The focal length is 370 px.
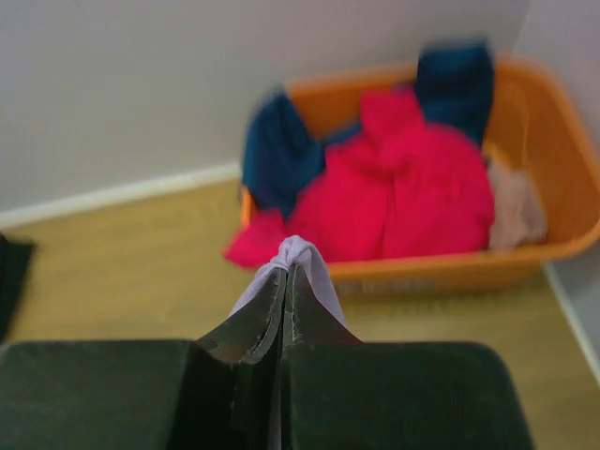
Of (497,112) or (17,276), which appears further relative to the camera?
(17,276)

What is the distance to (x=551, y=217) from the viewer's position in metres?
0.45

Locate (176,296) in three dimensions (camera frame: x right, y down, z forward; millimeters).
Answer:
(-194, 107, 572)

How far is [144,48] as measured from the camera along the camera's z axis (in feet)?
1.50

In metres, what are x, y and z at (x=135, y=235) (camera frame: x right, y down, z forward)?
(-0.288, 0.014, 0.638)

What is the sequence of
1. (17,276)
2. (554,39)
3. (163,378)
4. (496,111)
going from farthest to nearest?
(17,276)
(496,111)
(554,39)
(163,378)

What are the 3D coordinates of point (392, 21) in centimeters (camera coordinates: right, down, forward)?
(11.5, -26.4, 46.9)

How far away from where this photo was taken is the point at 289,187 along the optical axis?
0.53 meters

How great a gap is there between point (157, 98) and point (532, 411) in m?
0.63

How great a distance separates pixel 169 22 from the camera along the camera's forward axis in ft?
1.42

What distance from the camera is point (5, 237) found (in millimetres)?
668

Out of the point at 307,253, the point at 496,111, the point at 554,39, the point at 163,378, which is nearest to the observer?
the point at 163,378

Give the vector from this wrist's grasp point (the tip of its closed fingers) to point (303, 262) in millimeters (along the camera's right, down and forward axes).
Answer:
(6, -5, 3)

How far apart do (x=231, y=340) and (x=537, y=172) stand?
1.734 feet

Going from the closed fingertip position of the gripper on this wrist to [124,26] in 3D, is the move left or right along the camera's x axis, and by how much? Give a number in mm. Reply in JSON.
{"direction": "left", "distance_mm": 204}

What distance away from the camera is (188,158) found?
0.64m

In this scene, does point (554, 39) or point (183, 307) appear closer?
point (554, 39)

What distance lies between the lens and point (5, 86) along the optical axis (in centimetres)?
47.7

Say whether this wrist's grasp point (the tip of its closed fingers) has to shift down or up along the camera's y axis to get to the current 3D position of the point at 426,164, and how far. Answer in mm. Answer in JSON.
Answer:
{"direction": "up", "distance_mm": 100}

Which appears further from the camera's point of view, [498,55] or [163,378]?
[498,55]

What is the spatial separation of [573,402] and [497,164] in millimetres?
319

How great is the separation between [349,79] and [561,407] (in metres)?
0.48

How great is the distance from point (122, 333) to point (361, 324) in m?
0.36

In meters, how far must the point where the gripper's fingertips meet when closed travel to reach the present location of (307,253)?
0.01

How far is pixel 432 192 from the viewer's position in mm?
459

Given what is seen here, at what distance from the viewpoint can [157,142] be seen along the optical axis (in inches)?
23.46

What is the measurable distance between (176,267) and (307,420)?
0.60 metres
